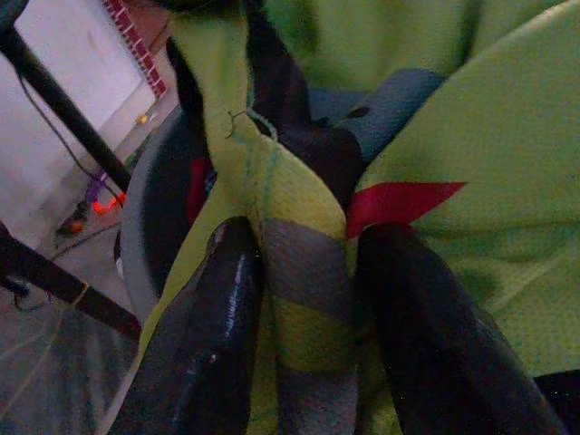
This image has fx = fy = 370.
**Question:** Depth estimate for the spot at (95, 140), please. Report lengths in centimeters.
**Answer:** Roughly 72.2cm from the viewpoint.

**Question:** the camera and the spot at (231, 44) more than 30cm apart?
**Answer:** No

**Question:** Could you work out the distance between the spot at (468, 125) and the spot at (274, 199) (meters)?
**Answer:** The distance is about 0.052m.

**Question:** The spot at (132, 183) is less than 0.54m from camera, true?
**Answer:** Yes

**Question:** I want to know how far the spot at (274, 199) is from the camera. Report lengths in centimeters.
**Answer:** The spot at (274, 199) sits about 7.7cm away.

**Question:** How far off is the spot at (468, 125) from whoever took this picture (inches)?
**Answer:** Maybe 3.5in.

